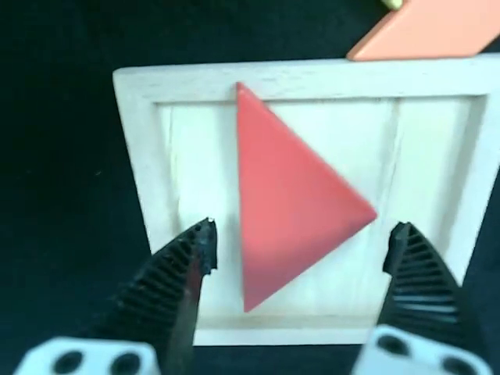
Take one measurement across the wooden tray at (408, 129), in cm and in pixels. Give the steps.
Actual size ≈ 13.0 cm
Edges: (142, 208), (488, 196)
Size in pixels = √((488 - 142)² + (208 - 196)²) = 346 px
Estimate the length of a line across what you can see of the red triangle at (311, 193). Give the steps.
Actual size ≈ 4.0 cm
Edges: (240, 197), (356, 192)
Size in pixels = √((356 - 240)² + (197 - 192)²) = 116 px
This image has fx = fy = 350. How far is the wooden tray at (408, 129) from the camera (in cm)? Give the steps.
Distance = focal length · actual size / size in pixels = 350 · 13.0 / 346 = 13.2 cm
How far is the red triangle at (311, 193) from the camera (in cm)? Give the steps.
Distance = focal length · actual size / size in pixels = 350 · 4.0 / 116 = 12.1 cm
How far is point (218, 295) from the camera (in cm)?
16.0
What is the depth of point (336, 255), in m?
0.153
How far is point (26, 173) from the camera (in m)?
0.130
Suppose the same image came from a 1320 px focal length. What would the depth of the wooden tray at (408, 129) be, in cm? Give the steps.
Distance = focal length · actual size / size in pixels = 1320 · 13.0 / 346 = 49.6 cm
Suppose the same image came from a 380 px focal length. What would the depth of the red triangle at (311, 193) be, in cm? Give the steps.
Distance = focal length · actual size / size in pixels = 380 · 4.0 / 116 = 13.1 cm
